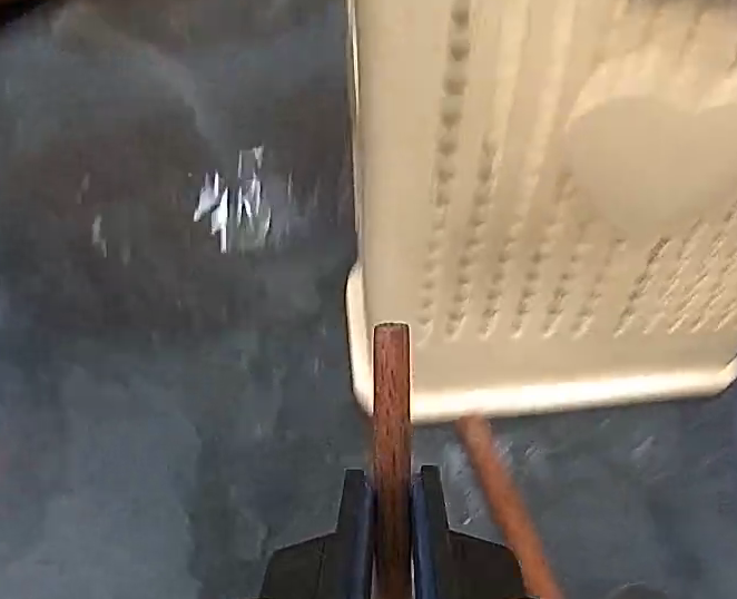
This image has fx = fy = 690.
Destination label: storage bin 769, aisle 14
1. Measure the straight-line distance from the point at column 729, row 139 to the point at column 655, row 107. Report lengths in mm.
22
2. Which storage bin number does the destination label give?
Bin 769
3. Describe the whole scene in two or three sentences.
A dark gripper holds a brown wooden stick upright between its jaws, and another brown stick is visible nearby. Beyond it is a large cream object with a ridged surface and a heart shape on it. The surface behind is dark blue-grey and mottled, with some bright reflections.
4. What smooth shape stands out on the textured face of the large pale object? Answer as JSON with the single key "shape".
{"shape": "heart"}
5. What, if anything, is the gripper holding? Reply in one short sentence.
The gripper is holding a brown wooden stick.
